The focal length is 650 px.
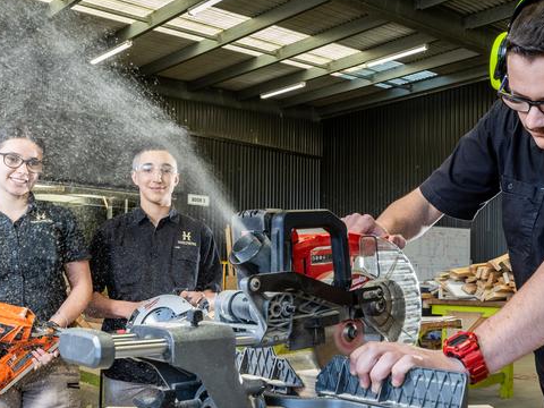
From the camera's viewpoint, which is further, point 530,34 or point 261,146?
point 261,146

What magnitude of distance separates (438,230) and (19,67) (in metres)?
6.64

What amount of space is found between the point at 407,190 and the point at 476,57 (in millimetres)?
3272

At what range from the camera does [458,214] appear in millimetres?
1970

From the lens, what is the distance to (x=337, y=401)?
4.25 ft

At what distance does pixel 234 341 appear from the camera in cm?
116

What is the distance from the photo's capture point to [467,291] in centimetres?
648

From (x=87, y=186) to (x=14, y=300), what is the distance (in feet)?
26.4

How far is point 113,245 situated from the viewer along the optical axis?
3.01 m

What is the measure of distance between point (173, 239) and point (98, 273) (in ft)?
1.23

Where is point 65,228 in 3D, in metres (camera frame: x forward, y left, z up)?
(2.82, 0.88, -0.11)

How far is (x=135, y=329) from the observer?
115 cm

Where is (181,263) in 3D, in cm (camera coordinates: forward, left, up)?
(304, 42, -28)

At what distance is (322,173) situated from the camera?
15.5m

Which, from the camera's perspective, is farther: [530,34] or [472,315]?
[472,315]

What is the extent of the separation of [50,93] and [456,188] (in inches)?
339

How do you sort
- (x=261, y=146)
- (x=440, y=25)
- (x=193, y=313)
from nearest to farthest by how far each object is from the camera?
(x=193, y=313) → (x=440, y=25) → (x=261, y=146)

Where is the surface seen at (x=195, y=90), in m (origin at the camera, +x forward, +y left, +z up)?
(13.17, 1.52, 2.27)

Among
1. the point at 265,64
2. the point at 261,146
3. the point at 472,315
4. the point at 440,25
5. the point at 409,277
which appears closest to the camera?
the point at 409,277

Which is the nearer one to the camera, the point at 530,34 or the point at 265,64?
the point at 530,34

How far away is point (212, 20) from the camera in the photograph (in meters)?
10.2

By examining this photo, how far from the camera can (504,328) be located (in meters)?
1.23

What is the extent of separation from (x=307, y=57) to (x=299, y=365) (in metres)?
10.6
